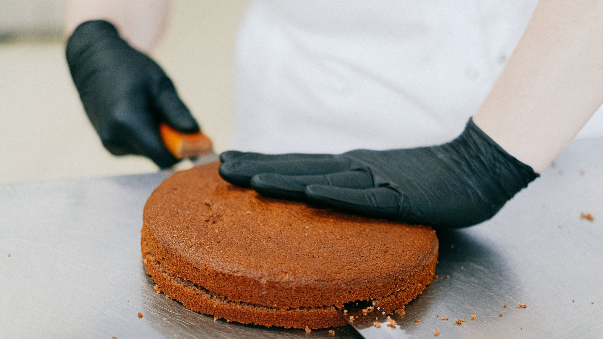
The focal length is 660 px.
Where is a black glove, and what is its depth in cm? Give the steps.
Position in the image: (393, 179)
Edges: (222, 177), (533, 179)
Size in the image = sqrt((533 - 222)^2 + (179 - 177)^2) = 311 px
Physical size ≈ 23.0 cm
Depth = focal length * physical size / size in the image = 660 * 23.0 / 311 = 48.8 cm
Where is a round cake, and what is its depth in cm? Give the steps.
Position in the image: (276, 254)
Edges: (143, 234), (433, 276)
Size in the image = sqrt((433 - 143)^2 + (276 - 234)^2) = 293 px
Physical size ≈ 18.9 cm
Depth = focal length * physical size / size in the image = 660 * 18.9 / 293 = 42.6 cm
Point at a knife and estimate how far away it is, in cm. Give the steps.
Position in the image: (353, 309)
Edges: (163, 123), (405, 338)
Size in the image = sqrt((405 - 163)^2 + (338 - 123)^2) = 324 px
Physical size ≈ 20.6 cm
Depth = focal length * physical size / size in the image = 660 * 20.6 / 324 = 42.0 cm
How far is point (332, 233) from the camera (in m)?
0.44
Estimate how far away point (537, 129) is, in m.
0.46
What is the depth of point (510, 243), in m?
0.52
